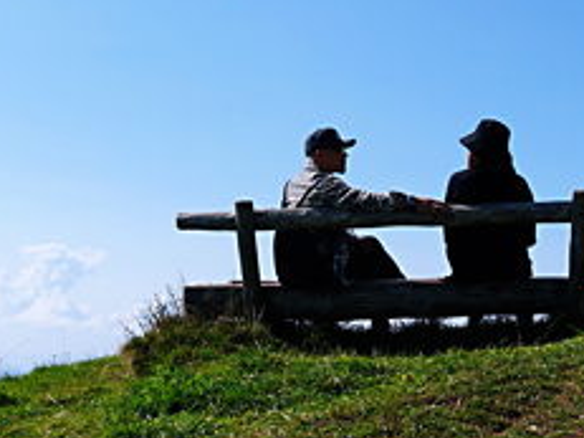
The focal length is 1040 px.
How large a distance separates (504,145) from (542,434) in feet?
15.7

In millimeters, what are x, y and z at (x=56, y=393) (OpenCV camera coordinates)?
(-1935, 1444, 8849)

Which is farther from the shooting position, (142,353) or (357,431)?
(142,353)

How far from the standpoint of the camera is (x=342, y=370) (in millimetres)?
7573

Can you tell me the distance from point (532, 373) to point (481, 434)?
990mm

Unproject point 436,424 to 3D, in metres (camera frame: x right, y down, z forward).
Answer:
(0.84, 1.18, 5.98)

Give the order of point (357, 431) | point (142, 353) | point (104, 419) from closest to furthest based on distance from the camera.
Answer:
point (357, 431)
point (104, 419)
point (142, 353)

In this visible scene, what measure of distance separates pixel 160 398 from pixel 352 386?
1327 millimetres

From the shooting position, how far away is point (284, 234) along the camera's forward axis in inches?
395

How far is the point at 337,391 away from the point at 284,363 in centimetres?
109

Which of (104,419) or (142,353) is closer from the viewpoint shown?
(104,419)

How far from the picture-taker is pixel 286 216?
9719mm

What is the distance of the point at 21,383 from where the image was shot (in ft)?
32.1

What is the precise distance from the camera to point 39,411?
8.16 m

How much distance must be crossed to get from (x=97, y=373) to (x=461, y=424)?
15.1ft

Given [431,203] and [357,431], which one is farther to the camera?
[431,203]

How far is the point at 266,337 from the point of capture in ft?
31.4

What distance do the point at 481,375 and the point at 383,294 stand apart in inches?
131

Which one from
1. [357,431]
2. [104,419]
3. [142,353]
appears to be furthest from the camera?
[142,353]

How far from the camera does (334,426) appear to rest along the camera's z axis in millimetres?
6088

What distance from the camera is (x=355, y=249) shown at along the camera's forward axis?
10390 millimetres

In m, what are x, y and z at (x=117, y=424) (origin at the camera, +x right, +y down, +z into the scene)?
(-1.12, 1.32, 6.88)

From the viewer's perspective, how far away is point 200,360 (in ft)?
28.8
